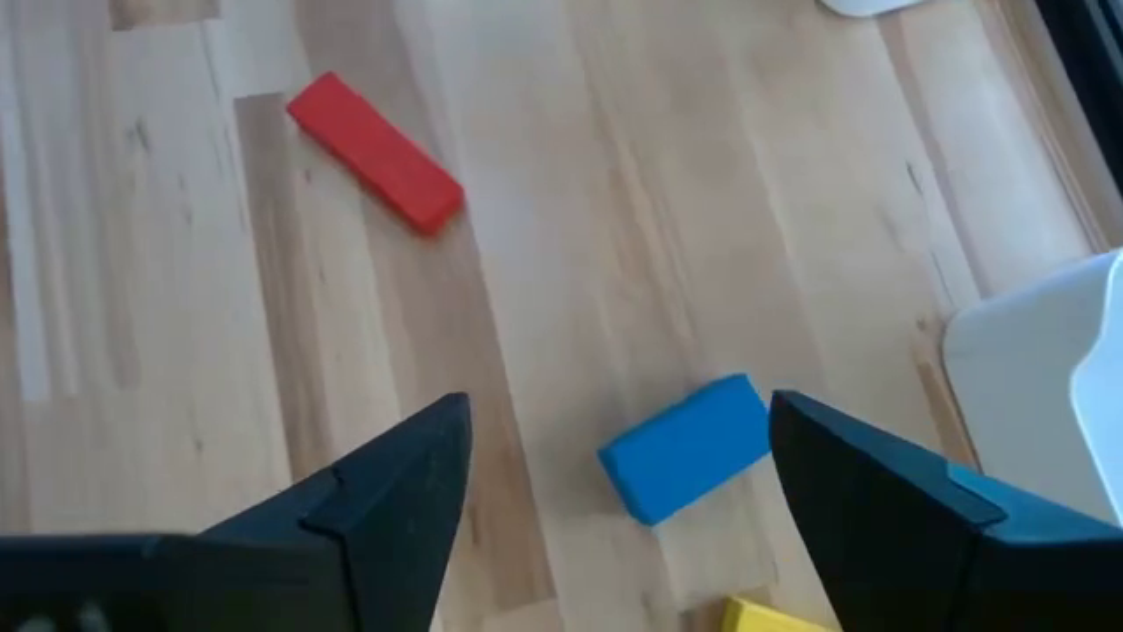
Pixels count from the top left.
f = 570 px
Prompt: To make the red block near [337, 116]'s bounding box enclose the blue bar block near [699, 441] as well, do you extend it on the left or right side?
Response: right

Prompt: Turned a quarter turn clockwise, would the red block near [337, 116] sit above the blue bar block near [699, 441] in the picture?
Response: yes

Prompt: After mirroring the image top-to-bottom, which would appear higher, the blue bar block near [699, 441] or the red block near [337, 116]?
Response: the blue bar block

